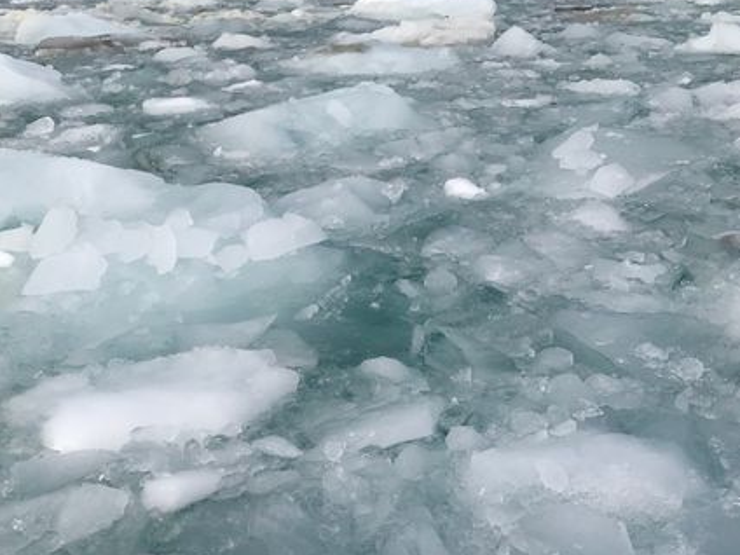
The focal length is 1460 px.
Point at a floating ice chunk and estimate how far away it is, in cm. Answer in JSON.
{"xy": [157, 400], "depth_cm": 448.7}
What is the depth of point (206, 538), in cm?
399.4
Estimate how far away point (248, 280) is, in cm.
540.0
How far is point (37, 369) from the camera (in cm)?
472.8
